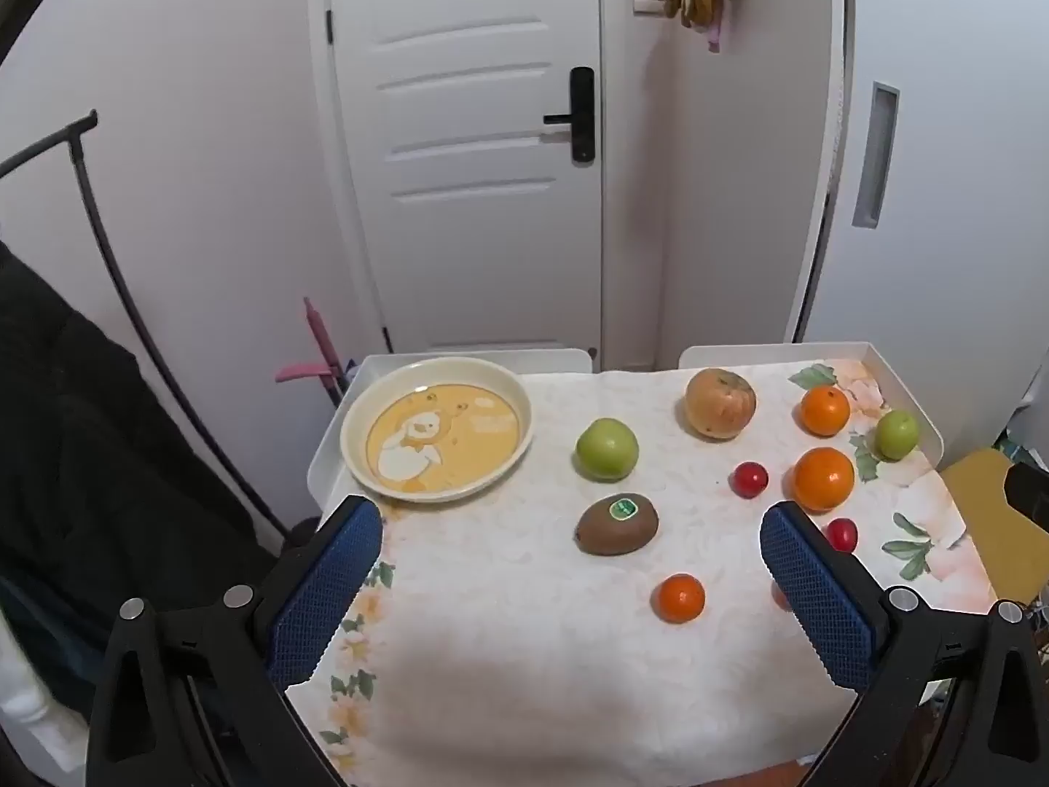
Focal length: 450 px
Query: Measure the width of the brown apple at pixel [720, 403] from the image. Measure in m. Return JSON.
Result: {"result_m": 0.075}
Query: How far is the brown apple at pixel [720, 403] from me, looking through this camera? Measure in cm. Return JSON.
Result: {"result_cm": 42.5}
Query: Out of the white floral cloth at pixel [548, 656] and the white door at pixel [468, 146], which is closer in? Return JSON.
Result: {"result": "white floral cloth"}
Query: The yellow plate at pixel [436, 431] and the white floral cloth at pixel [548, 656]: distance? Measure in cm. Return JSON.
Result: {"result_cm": 26.5}
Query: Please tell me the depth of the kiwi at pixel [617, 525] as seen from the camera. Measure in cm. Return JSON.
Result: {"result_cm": 34.3}
